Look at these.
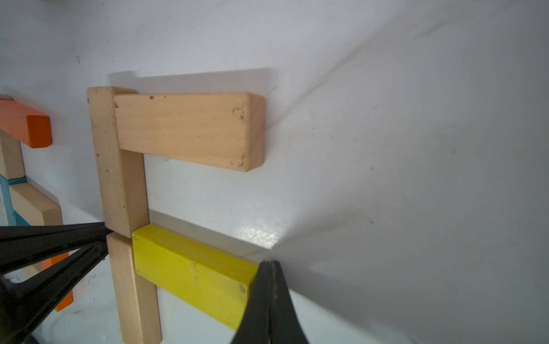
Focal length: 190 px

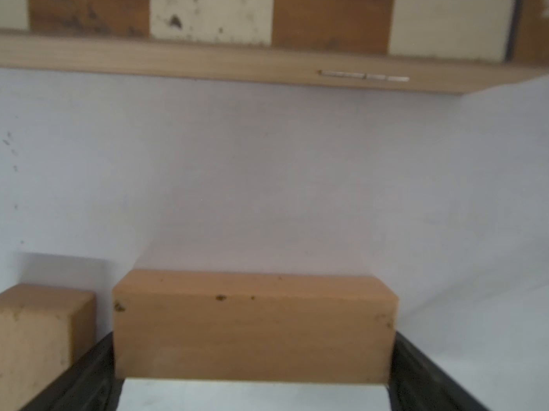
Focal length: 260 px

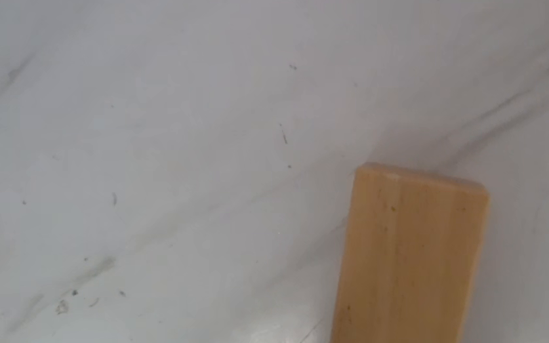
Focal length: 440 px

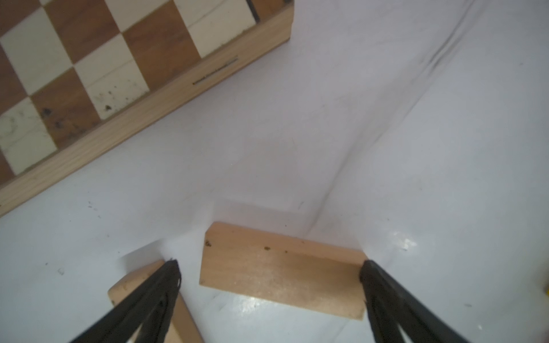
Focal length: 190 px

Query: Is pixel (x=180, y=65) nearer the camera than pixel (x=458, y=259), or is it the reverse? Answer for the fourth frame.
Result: Pixel (x=180, y=65), I think.
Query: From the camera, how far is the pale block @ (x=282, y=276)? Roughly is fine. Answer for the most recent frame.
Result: Maybe 100 mm.
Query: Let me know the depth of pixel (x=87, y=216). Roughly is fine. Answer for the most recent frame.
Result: Approximately 122 mm.
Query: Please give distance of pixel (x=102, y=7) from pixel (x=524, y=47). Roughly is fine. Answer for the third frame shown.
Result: Roughly 100 mm in a straight line.
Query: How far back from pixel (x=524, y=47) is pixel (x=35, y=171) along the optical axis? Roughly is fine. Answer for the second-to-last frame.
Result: Roughly 42 mm.
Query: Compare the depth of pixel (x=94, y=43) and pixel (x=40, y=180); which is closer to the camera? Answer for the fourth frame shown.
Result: The closer one is pixel (x=94, y=43).
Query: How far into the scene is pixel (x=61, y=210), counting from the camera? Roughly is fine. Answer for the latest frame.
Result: Estimated at 123 mm.
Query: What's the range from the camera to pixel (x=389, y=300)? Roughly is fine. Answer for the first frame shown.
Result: 76 mm from the camera.
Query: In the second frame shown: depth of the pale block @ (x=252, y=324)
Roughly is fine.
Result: It's 78 mm away.
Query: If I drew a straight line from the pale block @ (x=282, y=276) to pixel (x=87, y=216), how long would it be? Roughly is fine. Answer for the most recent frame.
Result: Around 126 mm, point to point.
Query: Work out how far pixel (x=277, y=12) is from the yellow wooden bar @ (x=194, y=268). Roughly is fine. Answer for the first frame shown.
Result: I get 114 mm.
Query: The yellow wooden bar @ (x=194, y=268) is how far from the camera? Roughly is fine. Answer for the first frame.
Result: Estimated at 97 mm.
